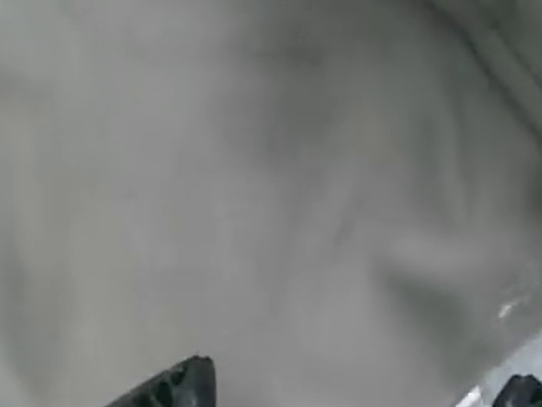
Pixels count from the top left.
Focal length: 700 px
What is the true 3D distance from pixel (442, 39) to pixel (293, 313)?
7.8 cm.
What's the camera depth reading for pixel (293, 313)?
18.8 cm.
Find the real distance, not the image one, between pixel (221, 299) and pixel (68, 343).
4.6 cm.
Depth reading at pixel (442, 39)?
17.2 cm.
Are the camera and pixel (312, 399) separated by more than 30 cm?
Nope.
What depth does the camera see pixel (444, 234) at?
18.0 cm.
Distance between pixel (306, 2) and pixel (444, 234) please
6.6 cm.
